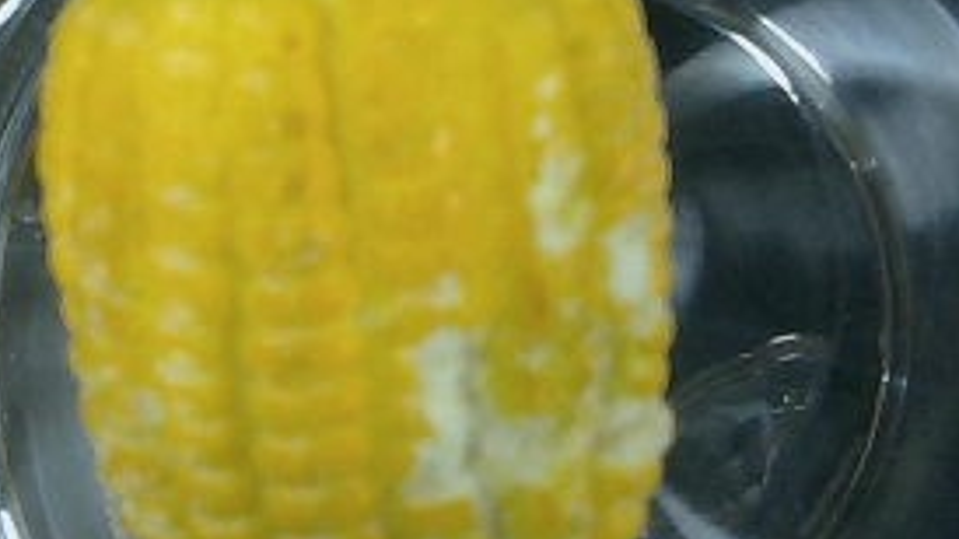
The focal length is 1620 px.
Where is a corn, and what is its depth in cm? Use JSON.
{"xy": [355, 176], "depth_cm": 11.8}
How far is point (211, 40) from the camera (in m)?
0.119
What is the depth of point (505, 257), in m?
0.120
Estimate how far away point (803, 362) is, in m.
0.296
